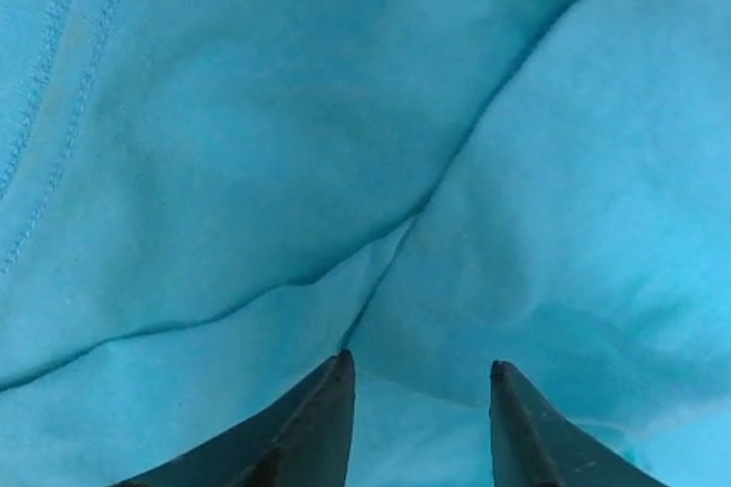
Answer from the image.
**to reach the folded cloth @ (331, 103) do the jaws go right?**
No.

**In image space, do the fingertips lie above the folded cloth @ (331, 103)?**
No.

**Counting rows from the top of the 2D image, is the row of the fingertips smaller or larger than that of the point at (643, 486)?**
The row number is smaller for the fingertips.

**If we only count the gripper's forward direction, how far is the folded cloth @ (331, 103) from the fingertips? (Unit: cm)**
Close to 4.6 centimetres.

